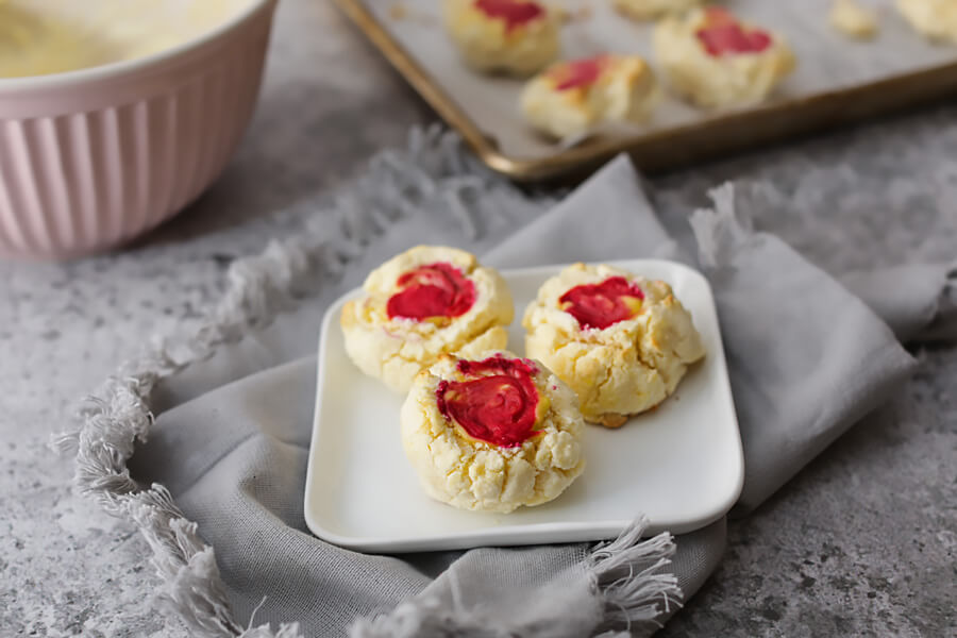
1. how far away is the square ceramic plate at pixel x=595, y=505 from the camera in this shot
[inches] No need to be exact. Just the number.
20
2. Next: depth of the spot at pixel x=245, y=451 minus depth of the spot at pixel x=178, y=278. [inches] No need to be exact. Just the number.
-4
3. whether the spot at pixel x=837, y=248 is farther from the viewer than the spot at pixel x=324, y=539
Yes.
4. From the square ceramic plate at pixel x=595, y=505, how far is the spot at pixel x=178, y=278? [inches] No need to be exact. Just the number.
9
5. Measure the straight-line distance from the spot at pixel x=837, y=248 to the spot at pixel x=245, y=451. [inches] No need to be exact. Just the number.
10
